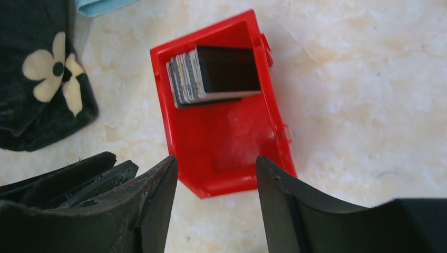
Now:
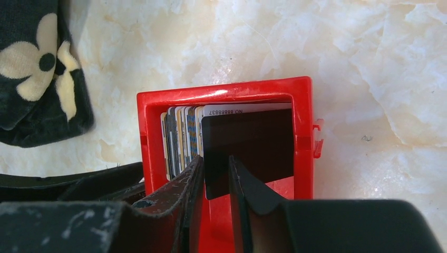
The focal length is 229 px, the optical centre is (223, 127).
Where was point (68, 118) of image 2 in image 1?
[75, 114]
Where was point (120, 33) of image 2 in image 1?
[118, 40]
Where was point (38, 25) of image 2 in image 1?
[54, 39]
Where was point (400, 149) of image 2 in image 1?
[317, 66]
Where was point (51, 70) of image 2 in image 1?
[60, 77]
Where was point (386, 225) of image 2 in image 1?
on the gripper
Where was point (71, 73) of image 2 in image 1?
[77, 77]
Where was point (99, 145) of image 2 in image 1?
[104, 131]
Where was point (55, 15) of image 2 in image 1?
[64, 33]
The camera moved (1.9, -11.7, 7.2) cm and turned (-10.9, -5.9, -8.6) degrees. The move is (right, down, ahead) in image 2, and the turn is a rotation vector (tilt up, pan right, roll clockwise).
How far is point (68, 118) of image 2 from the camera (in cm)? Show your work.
Match in image 1: (75, 114)
Lens distortion: small
Corrected for the turn = (75, 114) rotated by (10.9, 5.9, 8.6) degrees = (108, 51)
Shift in y = 51 - 118 = -67 px
Pixels from centre = 51 - 127 = -76 px
Depth = (focal length * move down - pixels from centre * move ahead) / shift = (229 * (-11.7) - (-76) * 7.2) / (-67) = (-2679.3 - (-547.2)) / (-67) = -2132.1 / (-67) = 31.8 cm
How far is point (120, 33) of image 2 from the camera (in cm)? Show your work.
Match in image 1: (118, 40)
Lens distortion: small
Corrected for the turn = (118, 40) rotated by (10.9, 5.9, 8.6) degrees = (154, -24)
Shift in y = -24 - 33 = -57 px
Pixels from centre = -24 - 127 = -151 px
Depth = (focal length * move down - pixels from centre * move ahead) / shift = (229 * (-11.7) - (-151) * 7.2) / (-57) = (-2679.3 - (-1087.2)) / (-57) = -1592.1 / (-57) = 27.9 cm
